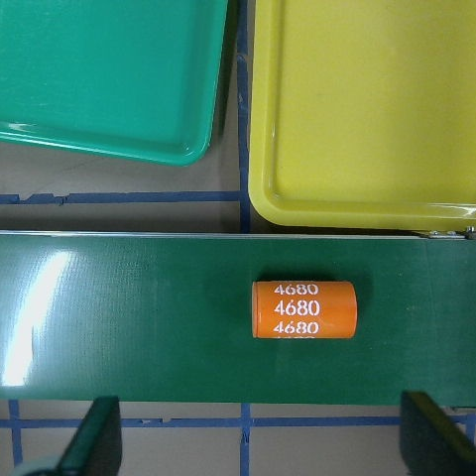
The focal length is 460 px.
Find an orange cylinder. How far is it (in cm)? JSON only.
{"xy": [291, 309], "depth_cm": 36.9}
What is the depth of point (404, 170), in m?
0.449
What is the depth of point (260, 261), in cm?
39.3
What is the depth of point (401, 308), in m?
0.396
